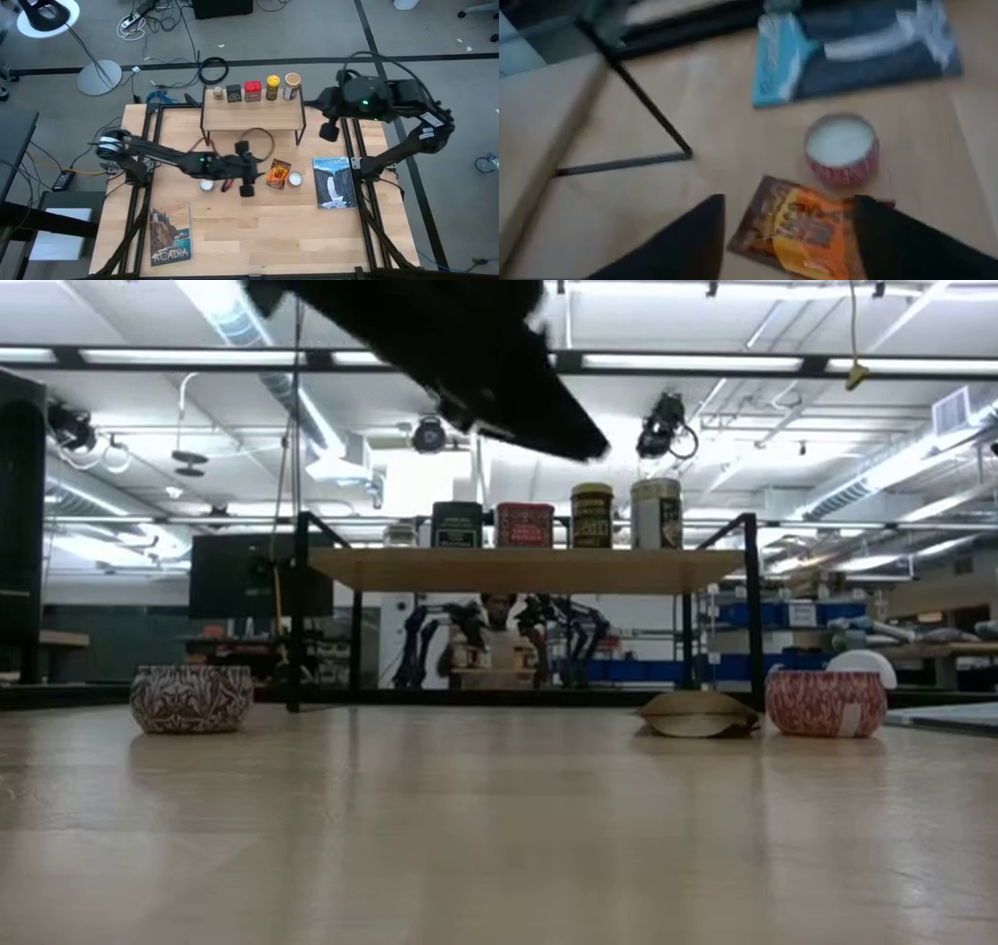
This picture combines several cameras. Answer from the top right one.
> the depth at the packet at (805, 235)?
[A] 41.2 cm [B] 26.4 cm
[B] 26.4 cm
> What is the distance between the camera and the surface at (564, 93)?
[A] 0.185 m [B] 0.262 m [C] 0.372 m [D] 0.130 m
[B] 0.262 m
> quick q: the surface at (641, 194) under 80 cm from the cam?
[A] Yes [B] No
[A] Yes
